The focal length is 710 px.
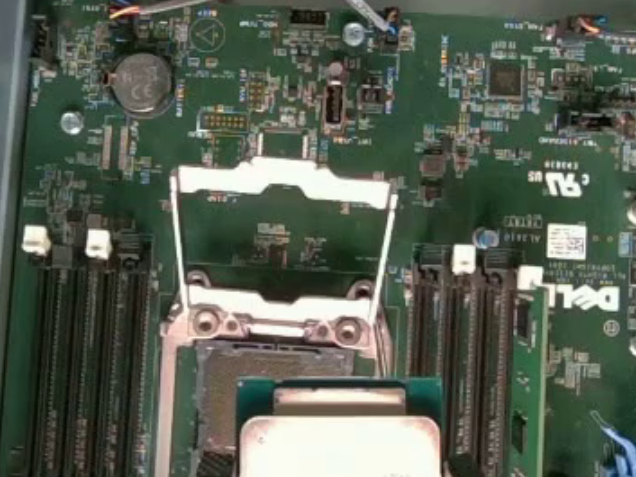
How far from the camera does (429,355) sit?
23.8cm

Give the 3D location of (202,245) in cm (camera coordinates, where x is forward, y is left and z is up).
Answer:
(24.0, 3.9, -0.2)

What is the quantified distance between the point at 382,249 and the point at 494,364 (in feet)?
0.174

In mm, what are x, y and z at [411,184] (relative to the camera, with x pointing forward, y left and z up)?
(240, -31, 18)

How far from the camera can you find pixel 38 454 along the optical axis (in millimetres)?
237

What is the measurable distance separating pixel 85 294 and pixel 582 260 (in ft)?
0.543

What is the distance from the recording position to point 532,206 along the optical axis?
0.787 feet

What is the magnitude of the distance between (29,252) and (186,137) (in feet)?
0.211

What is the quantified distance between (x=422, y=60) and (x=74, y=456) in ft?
0.578

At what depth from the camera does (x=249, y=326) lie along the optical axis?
0.769 ft

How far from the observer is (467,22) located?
0.240m

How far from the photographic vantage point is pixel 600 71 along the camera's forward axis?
0.785 feet

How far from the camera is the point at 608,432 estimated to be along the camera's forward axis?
0.227 m

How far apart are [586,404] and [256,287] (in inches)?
4.53

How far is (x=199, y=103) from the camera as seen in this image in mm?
240

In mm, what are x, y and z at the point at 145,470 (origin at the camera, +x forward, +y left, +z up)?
(239, 57, -76)

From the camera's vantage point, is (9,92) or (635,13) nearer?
(9,92)

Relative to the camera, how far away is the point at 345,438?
15.0 cm
